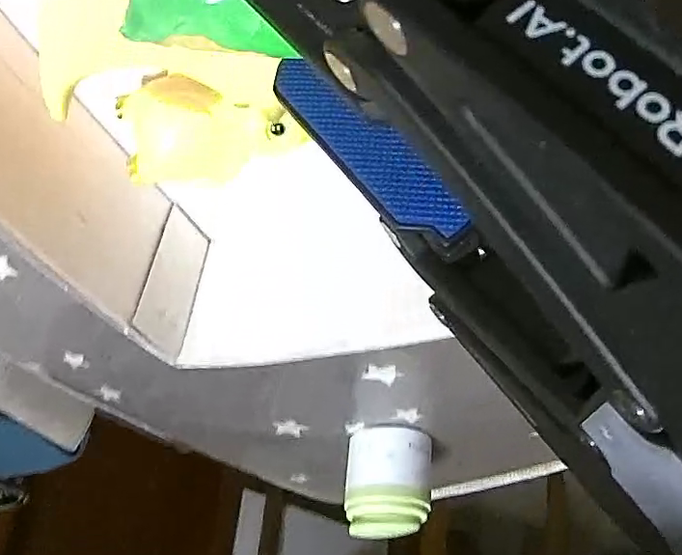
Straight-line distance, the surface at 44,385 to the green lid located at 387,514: 82 centimeters.
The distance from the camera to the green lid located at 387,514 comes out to 50 centimeters.
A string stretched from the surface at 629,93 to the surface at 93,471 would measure 243 centimeters.
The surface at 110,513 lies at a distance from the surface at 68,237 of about 226 centimeters.
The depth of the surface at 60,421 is 114 centimeters.
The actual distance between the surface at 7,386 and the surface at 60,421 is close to 11 centimeters.
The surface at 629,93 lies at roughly 7 centimeters from the camera.
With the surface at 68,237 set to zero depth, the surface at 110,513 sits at 200 centimeters.
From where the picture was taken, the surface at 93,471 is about 225 centimeters away.
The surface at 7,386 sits 108 centimeters from the camera.
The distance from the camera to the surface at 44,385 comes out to 112 centimeters.
